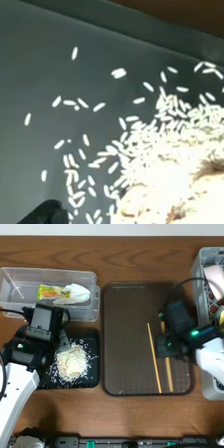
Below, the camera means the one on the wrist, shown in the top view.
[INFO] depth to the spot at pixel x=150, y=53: 24.1 cm.
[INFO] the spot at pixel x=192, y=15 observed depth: 24.0 cm.
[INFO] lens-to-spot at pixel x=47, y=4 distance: 23.9 cm.
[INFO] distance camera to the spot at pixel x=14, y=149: 25.0 cm.
